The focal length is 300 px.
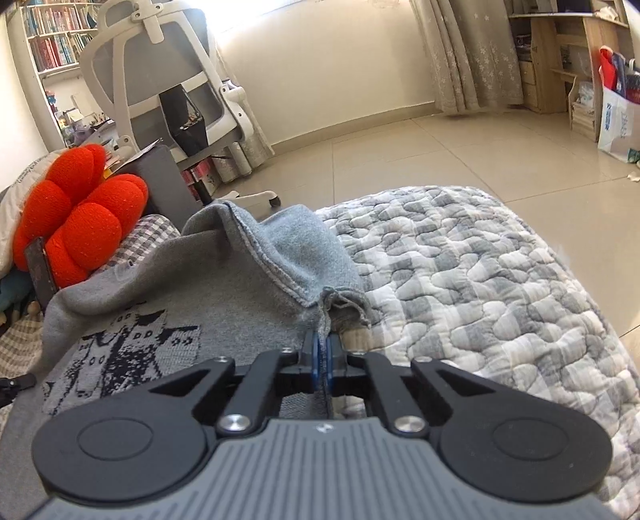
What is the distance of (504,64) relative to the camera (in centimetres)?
133.3

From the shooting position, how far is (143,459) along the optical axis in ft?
0.13

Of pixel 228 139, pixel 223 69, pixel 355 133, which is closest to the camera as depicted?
pixel 228 139

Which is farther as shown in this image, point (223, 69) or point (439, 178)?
point (223, 69)

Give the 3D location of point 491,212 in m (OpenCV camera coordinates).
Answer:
(0.141, -0.044, 0.217)

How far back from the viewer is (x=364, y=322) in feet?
0.56

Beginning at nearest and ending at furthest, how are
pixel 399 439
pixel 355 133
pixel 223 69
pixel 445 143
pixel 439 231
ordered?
pixel 399 439 < pixel 439 231 < pixel 445 143 < pixel 223 69 < pixel 355 133

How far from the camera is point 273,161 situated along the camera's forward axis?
6.397ft

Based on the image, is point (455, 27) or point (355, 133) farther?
point (355, 133)

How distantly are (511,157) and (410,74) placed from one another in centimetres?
105.0

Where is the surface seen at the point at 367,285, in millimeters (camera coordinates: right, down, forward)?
(30, 14, 199)

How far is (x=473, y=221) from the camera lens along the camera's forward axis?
212mm

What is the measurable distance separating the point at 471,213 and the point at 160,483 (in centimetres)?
24.9

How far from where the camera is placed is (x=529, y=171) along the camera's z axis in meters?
0.94

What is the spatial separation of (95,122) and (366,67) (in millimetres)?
1761

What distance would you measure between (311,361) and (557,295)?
14.7 centimetres

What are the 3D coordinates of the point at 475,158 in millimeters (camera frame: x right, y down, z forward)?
(686, -481, 1150)

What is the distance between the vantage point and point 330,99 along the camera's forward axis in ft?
6.02

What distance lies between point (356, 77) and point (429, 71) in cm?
51.6

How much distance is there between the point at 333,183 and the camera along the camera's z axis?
1.36 meters

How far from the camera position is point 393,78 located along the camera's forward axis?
1.71m

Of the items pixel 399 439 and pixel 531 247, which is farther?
pixel 531 247

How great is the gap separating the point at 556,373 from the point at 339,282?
13.7 cm
